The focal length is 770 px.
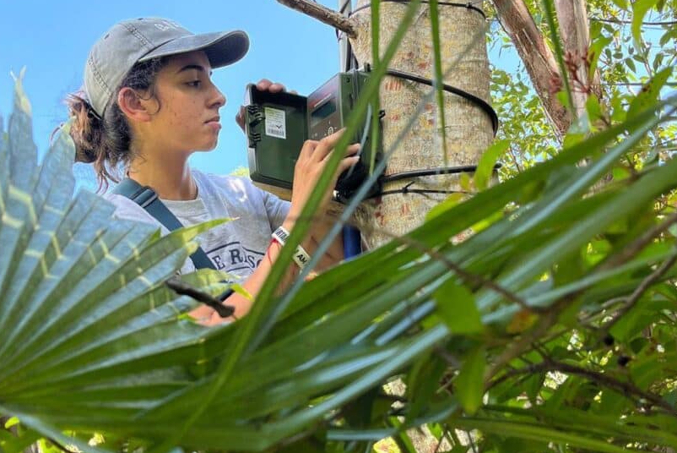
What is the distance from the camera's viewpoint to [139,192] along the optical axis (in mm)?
1319

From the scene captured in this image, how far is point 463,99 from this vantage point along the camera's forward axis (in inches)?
39.1

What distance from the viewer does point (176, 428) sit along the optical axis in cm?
24

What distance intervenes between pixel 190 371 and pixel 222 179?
4.18 ft

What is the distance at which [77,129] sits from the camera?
1570 mm

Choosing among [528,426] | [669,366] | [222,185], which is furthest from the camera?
[222,185]

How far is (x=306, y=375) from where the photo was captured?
0.23 metres

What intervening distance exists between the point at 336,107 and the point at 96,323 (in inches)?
33.3

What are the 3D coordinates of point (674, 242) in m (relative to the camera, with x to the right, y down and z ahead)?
(0.12, 0.01, 0.29)

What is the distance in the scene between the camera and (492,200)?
23 centimetres

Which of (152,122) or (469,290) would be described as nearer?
(469,290)

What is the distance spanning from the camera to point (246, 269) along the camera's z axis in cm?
128

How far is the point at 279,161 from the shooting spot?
1.27 metres

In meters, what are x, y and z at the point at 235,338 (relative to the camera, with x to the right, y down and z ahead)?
(-0.03, 0.03, 0.21)

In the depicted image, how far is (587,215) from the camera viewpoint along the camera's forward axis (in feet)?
0.68

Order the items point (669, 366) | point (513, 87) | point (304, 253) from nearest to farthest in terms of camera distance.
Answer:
point (669, 366), point (304, 253), point (513, 87)

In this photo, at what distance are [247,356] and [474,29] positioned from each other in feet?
2.93

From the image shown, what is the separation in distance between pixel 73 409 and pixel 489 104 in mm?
844

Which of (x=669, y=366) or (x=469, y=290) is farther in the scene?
(x=669, y=366)

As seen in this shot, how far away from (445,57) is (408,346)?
2.74 ft

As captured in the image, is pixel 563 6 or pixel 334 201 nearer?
pixel 334 201

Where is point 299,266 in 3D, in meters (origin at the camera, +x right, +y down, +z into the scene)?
(-0.05, 0.05, 0.93)

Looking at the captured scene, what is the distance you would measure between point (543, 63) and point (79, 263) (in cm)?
160
